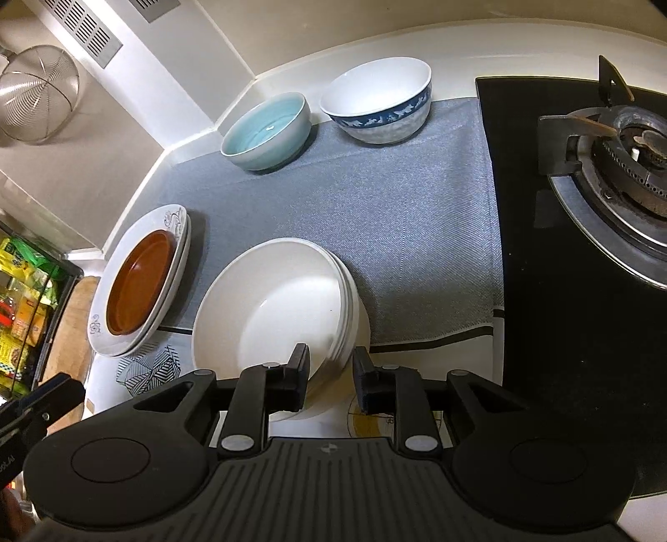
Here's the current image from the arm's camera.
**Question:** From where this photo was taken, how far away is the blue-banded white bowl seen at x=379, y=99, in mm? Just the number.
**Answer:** 300

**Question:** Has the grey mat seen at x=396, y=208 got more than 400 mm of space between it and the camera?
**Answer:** no

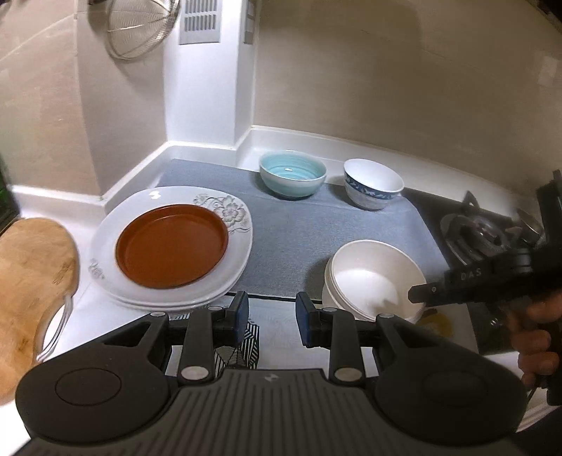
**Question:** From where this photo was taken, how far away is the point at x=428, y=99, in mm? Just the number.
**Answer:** 477

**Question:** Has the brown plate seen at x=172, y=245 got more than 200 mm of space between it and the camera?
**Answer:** yes

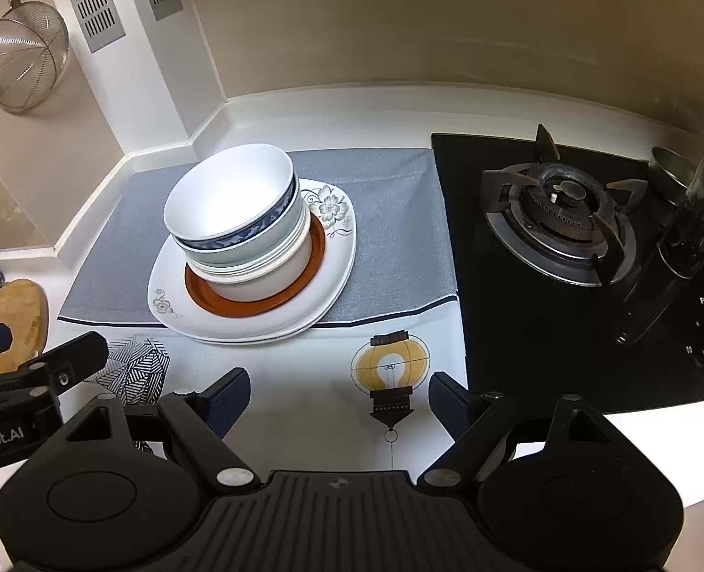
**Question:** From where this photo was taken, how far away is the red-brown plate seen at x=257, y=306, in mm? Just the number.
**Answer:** 306

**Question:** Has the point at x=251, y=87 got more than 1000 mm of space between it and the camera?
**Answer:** no

